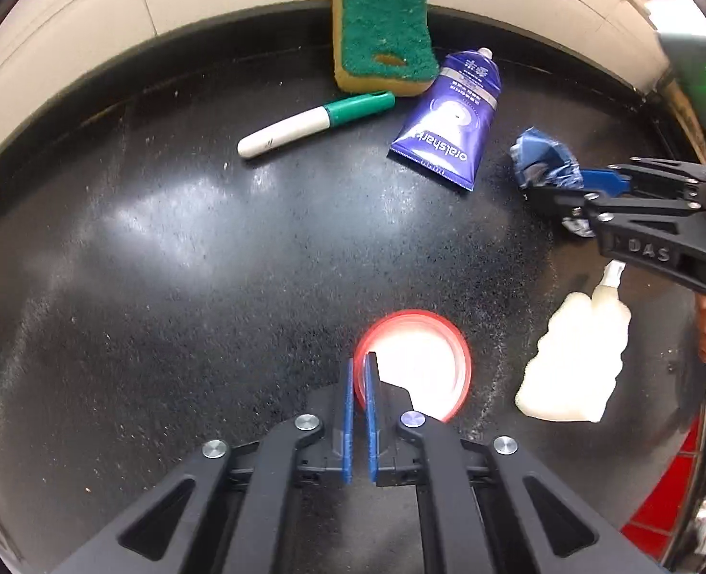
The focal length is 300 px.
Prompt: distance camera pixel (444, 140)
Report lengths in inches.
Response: It's about 6.0 in away.

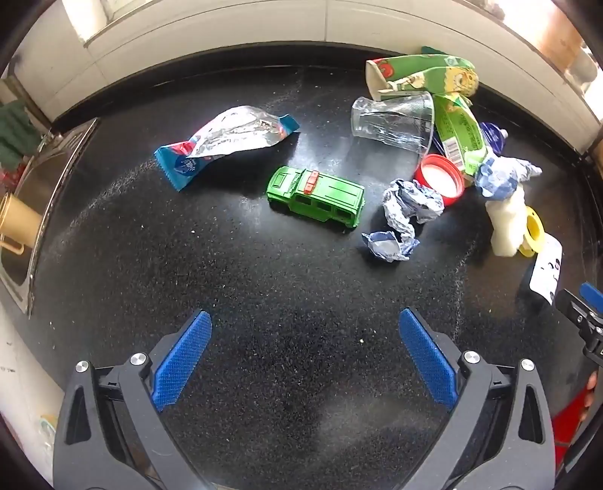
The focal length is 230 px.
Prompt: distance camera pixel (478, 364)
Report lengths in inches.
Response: It's about 2.2 in away.

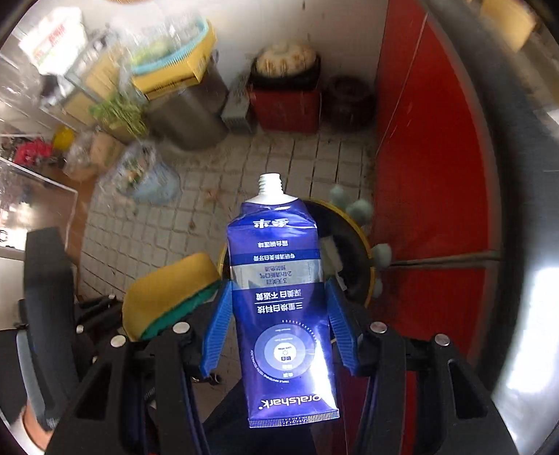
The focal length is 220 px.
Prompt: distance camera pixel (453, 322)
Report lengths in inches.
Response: It's about 6.1 in away.

